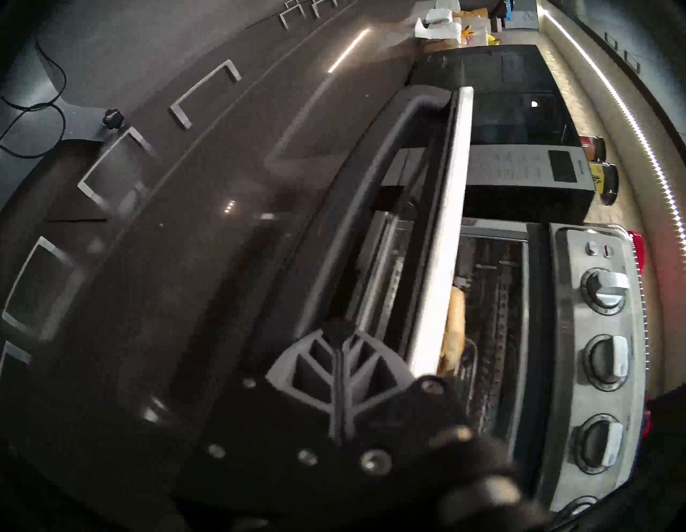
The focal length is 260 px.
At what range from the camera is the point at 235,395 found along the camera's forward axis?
69mm

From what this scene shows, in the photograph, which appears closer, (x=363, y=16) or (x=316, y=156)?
(x=316, y=156)

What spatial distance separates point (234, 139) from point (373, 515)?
21.6 centimetres

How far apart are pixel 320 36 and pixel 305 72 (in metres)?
0.06

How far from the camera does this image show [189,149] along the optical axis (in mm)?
157

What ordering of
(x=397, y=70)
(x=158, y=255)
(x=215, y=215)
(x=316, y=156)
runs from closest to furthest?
(x=158, y=255), (x=215, y=215), (x=316, y=156), (x=397, y=70)

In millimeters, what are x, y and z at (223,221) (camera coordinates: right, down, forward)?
(-84, -28, 186)

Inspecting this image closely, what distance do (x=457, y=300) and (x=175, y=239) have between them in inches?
10.40

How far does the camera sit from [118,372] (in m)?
0.13

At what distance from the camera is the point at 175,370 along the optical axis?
0.16m

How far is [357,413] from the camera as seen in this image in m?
0.07

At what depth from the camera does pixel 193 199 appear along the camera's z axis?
162mm

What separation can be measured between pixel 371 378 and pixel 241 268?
152 mm

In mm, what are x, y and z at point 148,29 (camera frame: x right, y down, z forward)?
(-693, -831, 700)

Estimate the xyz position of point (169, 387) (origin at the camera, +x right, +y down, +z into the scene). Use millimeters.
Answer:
(-112, 84, 154)

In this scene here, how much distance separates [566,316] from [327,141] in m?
0.30

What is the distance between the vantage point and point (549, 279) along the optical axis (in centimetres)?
24.1

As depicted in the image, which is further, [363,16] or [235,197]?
[363,16]

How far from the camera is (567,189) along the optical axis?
265 mm

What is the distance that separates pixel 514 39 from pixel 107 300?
2306mm

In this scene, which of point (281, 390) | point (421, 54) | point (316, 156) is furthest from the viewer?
point (421, 54)

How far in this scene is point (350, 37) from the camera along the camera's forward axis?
0.32 meters

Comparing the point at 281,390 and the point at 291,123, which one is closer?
the point at 281,390
